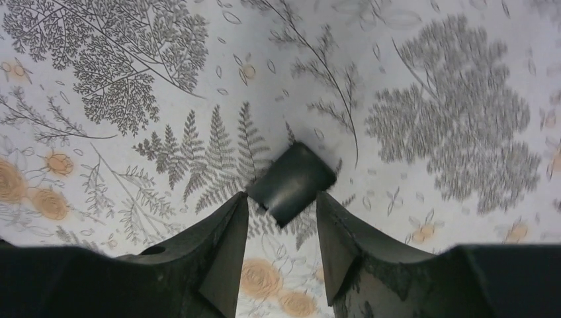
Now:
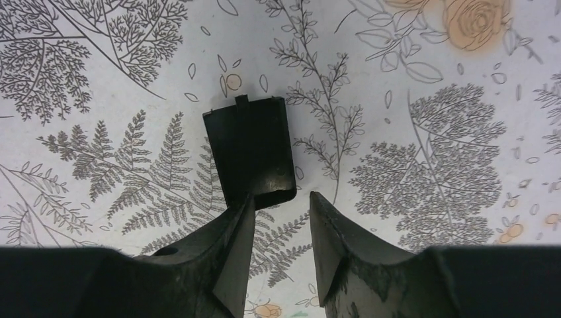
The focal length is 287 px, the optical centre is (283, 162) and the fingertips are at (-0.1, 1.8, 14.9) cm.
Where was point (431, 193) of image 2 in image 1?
[451, 127]
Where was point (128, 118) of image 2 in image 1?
[184, 118]
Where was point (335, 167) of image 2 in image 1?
[349, 122]
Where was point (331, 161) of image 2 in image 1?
[343, 118]
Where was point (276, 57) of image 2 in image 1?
[276, 44]
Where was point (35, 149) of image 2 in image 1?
[132, 156]
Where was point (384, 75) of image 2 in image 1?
[366, 33]
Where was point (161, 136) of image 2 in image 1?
[208, 127]
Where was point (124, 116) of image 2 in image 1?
[181, 118]
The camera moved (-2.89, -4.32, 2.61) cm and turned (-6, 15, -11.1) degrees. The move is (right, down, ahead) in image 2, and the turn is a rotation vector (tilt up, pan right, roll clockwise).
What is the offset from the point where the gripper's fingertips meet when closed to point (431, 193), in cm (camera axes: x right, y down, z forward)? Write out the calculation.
Same point in image 1: (451, 127)
Lens distortion: small
With the camera's turn undone = (451, 127) rotated by (6, -15, 11.1) degrees = (369, 125)
Disparity in y = 125 - 193 = -68 px
Pixels from centre = 125 - 162 = -37 px
Depth = (focal length * move down - pixels from centre * move ahead) / disparity = (287 * (-4.32) - (-37) * 2.61) / (-68) = (-1239.84 - (-96.57)) / (-68) = -1143.27 / (-68) = 16.8 cm
Right of the camera = (x - centre x) * depth / focal length = (431 - 283) * 16.8 / 287 = 8.7 cm
Down from the camera = (y - centre y) * depth / focal length = (193 - 162) * 16.8 / 287 = 1.8 cm
Offset = (right, down, depth) - fingertips = (8.7, 1.8, 16.8) - (-0.1, 1.8, 14.9) = (8.8, 0.0, 1.9) cm
Would the fingertips close on that exact spot? no
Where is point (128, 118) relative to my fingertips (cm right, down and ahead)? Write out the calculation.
Same point in image 1: (184, 118)
Lens distortion: small
With the camera's turn undone = (184, 118) rotated by (6, -15, 11.1) degrees = (101, 49)
Disparity in y = 49 - 118 = -69 px
Pixels from centre = 49 - 162 = -113 px
Depth = (focal length * move down - pixels from centre * move ahead) / disparity = (287 * (-4.32) - (-113) * 2.61) / (-69) = (-1239.84 - (-294.93)) / (-69) = -944.91 / (-69) = 13.7 cm
Right of the camera = (x - centre x) * depth / focal length = (128 - 283) * 13.7 / 287 = -7.4 cm
Down from the camera = (y - centre y) * depth / focal length = (118 - 162) * 13.7 / 287 = -2.1 cm
Offset = (right, down, depth) - fingertips = (-7.4, -2.1, 13.7) - (-0.1, 1.8, 14.9) = (-7.3, -3.9, -1.2) cm
Would the fingertips close on that exact spot? no
